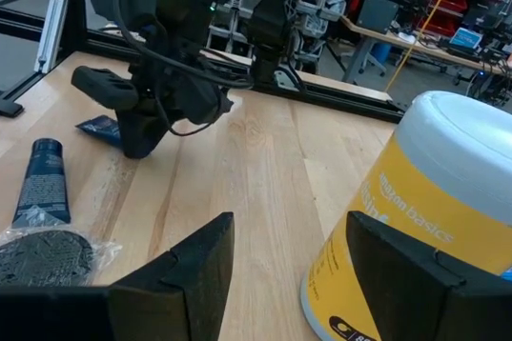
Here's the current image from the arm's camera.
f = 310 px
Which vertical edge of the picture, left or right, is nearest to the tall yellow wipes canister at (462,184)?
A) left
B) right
B)
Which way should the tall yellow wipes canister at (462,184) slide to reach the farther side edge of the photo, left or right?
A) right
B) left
B)
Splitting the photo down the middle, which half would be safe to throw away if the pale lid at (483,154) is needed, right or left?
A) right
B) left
B)
